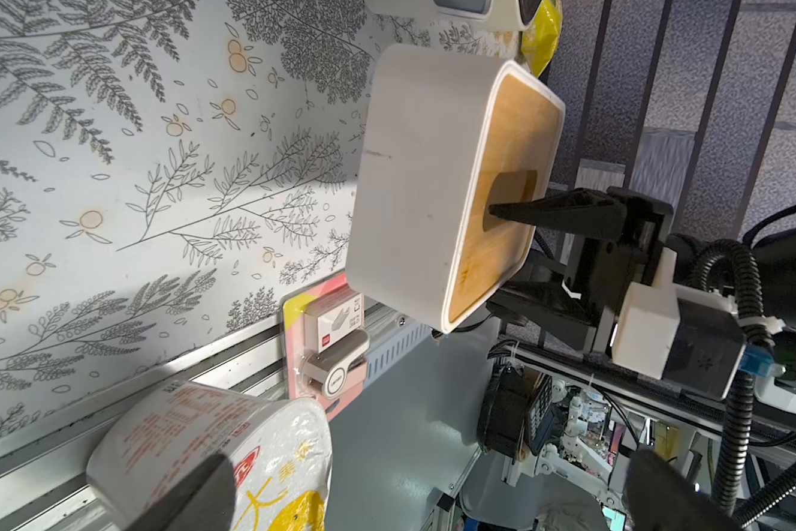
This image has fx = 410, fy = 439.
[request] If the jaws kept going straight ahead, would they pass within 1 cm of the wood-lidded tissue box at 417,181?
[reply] no
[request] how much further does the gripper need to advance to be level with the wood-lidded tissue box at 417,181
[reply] Close to 11.1 cm.
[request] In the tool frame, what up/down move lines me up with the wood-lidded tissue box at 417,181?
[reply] It's 2.8 cm up.
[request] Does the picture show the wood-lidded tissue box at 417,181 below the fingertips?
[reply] No.
